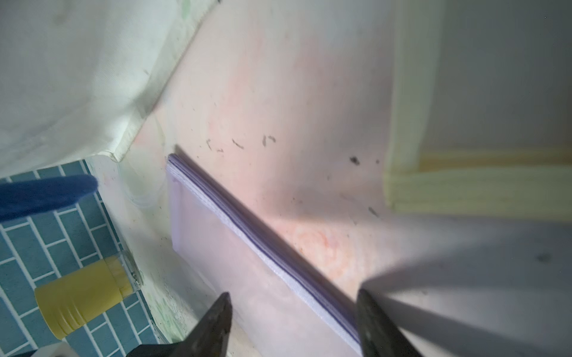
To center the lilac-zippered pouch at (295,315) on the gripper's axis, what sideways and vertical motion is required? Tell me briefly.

0.1 inches right and 1.6 inches down to line up with the lilac-zippered pouch at (295,315).

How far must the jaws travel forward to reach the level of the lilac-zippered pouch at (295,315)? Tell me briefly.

The lilac-zippered pouch at (295,315): 0.7 inches.

